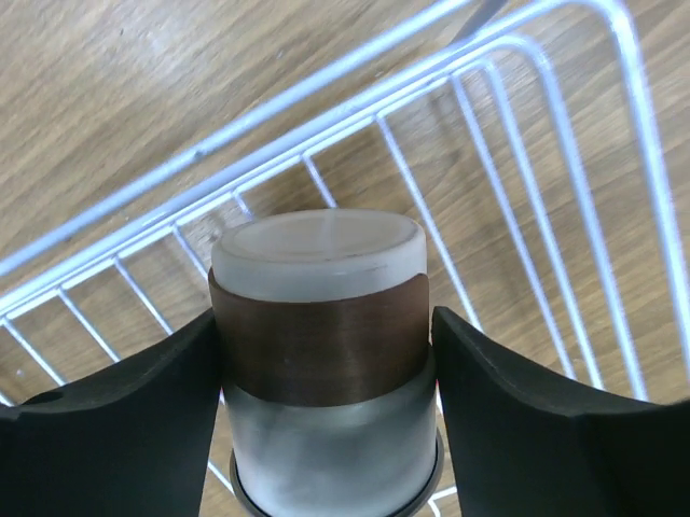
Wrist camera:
* **the point at (377, 267) z distance from camera:** 0.105 metres.
* **the point at (597, 324) camera distance:** 0.217 metres.
* **distance the point at (438, 467) to the point at (597, 324):** 0.132 metres.
* **the point at (181, 397) depth estimate:** 0.102 metres.
* **farther from lens, the point at (438, 467) or the point at (356, 381):** The point at (438, 467).
* **Distance (the point at (123, 449), the point at (181, 397)):** 0.025 metres.
